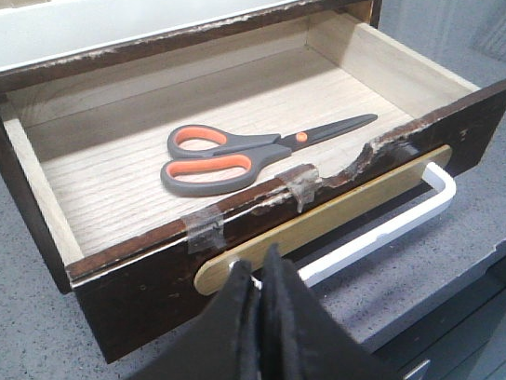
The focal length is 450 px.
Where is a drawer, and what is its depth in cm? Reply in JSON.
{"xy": [76, 140], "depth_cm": 37.2}
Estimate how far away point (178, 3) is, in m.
0.32
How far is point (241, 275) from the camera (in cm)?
10.8
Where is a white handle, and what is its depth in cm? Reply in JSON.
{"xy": [436, 177], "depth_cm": 30.7}
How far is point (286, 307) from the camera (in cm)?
8.6
